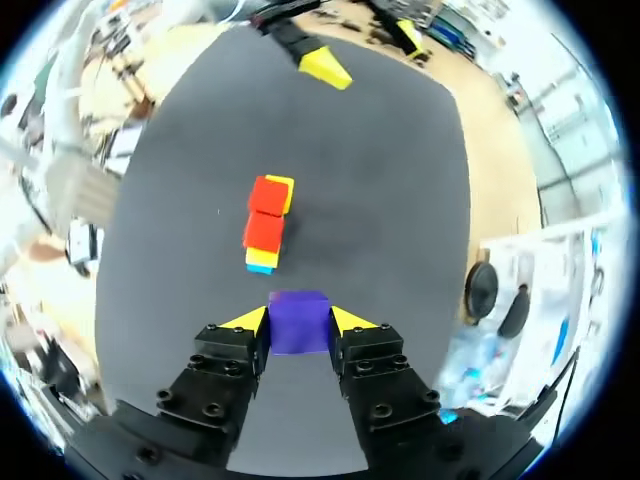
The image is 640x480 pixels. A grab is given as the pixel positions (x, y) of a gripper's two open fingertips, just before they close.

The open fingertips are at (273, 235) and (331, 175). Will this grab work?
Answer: No

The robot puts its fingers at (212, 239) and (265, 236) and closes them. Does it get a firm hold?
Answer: No

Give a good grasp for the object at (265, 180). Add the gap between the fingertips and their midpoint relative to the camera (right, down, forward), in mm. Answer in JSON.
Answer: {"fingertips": [[242, 216], [295, 223]], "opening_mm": 52, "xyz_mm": [-37, -13, 203]}

